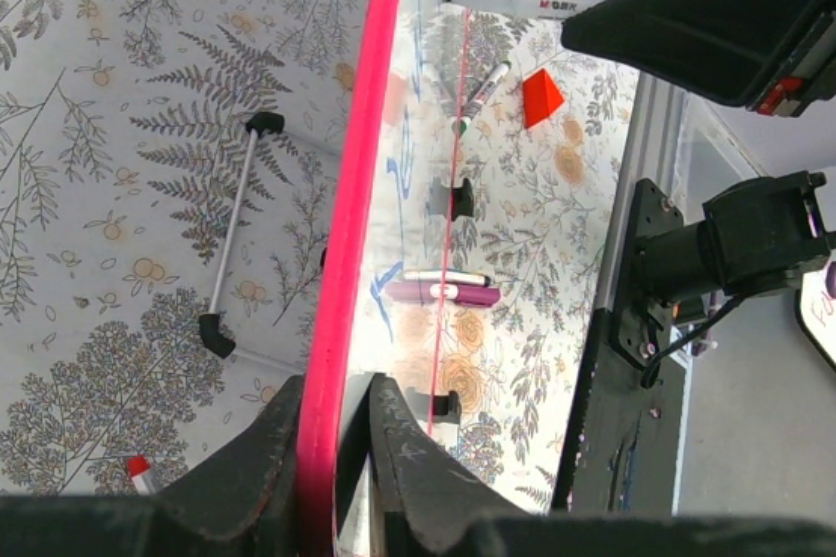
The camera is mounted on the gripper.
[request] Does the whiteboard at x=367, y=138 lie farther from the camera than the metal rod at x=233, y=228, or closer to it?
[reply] closer
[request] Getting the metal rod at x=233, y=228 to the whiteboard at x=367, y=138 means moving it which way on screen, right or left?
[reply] right
